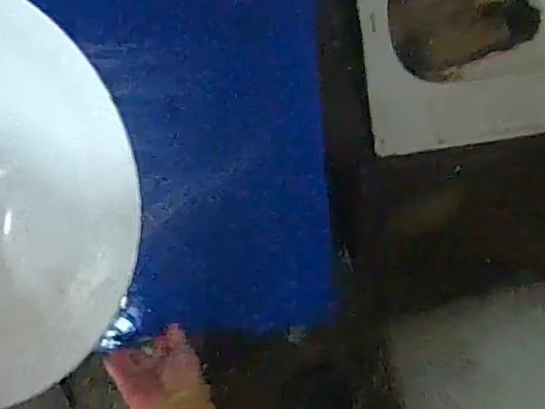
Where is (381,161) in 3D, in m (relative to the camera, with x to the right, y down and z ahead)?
(0.175, -0.070, 0.885)

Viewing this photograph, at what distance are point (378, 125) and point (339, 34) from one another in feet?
0.51

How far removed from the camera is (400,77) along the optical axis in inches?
34.22

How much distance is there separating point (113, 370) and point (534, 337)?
45.6 cm

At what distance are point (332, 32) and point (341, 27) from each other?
0.01 m

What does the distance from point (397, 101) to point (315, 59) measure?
249 mm

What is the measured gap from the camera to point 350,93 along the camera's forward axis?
88.8cm

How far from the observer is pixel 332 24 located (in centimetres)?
86.7

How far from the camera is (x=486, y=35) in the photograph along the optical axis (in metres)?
0.97

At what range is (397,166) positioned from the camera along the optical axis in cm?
88.1

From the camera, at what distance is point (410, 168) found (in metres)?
0.88

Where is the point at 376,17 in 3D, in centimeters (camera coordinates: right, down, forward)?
(16.4, -29.4, 85.9)

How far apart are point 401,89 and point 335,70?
0.361ft

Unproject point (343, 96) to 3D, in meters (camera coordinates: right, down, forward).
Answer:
(0.116, -0.175, 0.893)

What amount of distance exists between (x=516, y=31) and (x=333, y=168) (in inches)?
17.29

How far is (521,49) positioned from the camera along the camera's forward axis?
1002mm

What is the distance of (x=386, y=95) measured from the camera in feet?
2.87

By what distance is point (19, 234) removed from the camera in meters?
0.24
